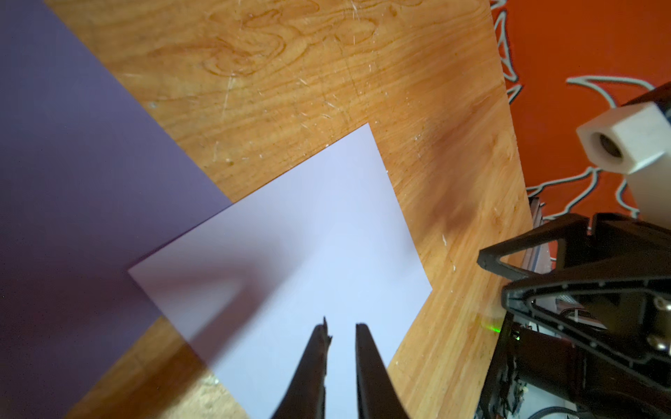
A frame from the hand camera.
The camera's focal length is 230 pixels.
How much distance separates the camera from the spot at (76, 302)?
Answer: approximately 7.5 centimetres
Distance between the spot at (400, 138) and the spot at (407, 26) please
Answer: approximately 9.7 centimetres
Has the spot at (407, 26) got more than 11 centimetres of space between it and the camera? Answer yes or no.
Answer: yes
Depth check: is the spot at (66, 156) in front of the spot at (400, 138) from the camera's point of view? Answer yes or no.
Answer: yes
